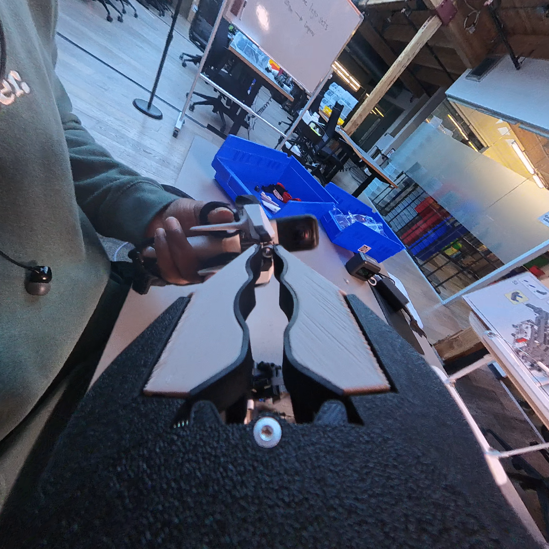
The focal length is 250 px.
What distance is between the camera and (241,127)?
3.307 meters

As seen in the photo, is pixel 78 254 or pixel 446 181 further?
pixel 446 181

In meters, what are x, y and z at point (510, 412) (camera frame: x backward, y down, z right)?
(-2.682, 1.446, 2.476)

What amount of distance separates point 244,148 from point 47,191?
0.484m

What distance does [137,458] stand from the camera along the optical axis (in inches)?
1.87

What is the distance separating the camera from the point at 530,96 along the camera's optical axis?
12.738 feet

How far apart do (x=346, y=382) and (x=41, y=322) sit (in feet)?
0.734

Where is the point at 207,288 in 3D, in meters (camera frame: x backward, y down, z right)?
(-0.099, 0.006, -0.027)

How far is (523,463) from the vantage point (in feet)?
5.771

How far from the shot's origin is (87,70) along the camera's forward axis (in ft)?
6.840

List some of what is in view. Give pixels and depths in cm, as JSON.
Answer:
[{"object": "instruction booklet", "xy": [525, 316], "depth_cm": 47.6}]

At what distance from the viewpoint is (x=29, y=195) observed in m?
0.169

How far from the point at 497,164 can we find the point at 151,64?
522.4 centimetres

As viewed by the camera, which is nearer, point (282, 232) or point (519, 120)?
point (282, 232)

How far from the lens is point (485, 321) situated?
50.1cm

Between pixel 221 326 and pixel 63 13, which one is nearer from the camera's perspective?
pixel 221 326

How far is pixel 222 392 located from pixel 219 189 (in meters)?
0.568

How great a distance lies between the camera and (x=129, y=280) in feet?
1.001
